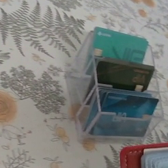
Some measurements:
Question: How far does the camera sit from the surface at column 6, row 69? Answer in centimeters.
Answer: 31.3cm

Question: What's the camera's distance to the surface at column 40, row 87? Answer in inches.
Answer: 12.9in

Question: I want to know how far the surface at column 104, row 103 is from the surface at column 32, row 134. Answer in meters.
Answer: 0.090m

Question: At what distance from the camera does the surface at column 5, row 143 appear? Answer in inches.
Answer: 10.4in

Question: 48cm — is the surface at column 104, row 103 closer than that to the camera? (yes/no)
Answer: yes

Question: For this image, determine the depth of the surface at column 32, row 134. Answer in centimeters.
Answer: 28.9cm

